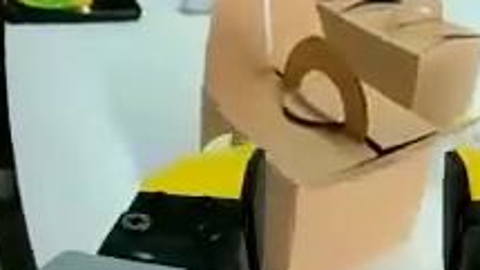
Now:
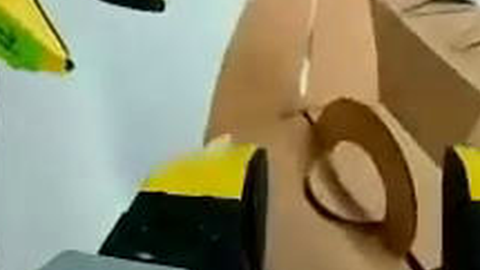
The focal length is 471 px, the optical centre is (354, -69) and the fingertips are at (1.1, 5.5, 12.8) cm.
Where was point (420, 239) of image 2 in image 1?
[374, 129]
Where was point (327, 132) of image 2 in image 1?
[293, 75]
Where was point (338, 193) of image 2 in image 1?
[307, 107]
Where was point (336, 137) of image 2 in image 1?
[301, 72]
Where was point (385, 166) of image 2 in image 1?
[341, 84]
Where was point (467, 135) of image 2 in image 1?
[414, 87]
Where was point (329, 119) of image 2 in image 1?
[293, 64]
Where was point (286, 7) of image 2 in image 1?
out of view
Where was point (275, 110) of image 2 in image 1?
[250, 69]
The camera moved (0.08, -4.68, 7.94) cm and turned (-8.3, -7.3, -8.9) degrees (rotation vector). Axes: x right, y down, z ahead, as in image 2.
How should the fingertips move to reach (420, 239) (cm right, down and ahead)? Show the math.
Same point in image 1: (374, 129)
Lens distortion: too large to triangulate
Estimated depth ≈ 14.7 cm
Right of the camera ≈ 2.5 cm
Down from the camera ≈ 11.5 cm
From the fingertips = (right, down, depth) - fingertips = (2.5, 11.5, 14.7) - (1.1, 5.5, 12.8) = (1.4, 6.0, 1.9) cm
Would closing now pinch that exact spot? no
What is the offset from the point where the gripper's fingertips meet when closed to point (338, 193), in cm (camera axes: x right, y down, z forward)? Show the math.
Same point in image 1: (307, 107)
Lens distortion: too large to triangulate
Estimated depth ≈ 16.2 cm
Right of the camera ≈ -0.6 cm
Down from the camera ≈ 10.1 cm
From the fingertips = (right, down, depth) - fingertips = (-0.6, 10.1, 16.2) - (1.1, 5.5, 12.8) = (-1.7, 4.6, 3.4) cm
Would closing now pinch that exact spot? no
